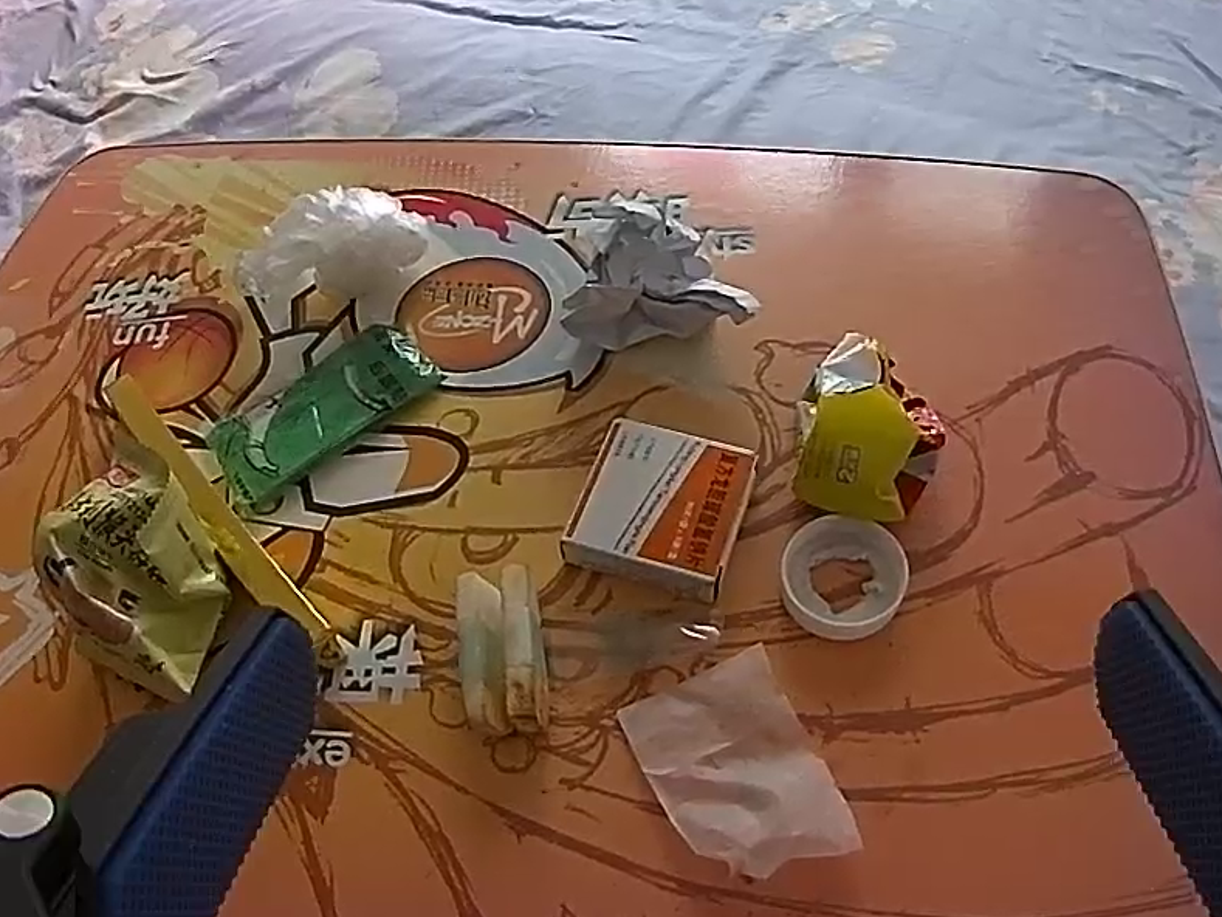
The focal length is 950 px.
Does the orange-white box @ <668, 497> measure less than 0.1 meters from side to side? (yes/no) yes
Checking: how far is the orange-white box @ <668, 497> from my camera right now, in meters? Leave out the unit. 0.299
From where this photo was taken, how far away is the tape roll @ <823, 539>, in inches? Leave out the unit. 11.8
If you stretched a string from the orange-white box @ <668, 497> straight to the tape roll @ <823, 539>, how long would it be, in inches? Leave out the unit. 2.0
